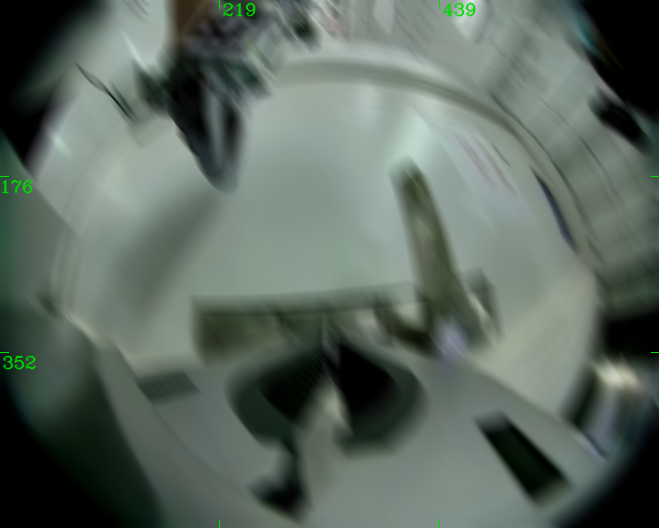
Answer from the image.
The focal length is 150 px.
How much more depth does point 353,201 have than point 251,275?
approx. 29 millimeters
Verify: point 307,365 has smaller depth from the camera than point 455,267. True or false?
true
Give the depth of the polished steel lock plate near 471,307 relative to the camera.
approx. 132 millimeters
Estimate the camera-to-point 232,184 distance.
approx. 181 millimeters
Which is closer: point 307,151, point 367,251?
point 367,251
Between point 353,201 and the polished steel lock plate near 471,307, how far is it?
approx. 178 millimeters
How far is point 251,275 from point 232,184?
approx. 136 millimeters
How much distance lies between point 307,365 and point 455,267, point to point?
approx. 179 millimeters
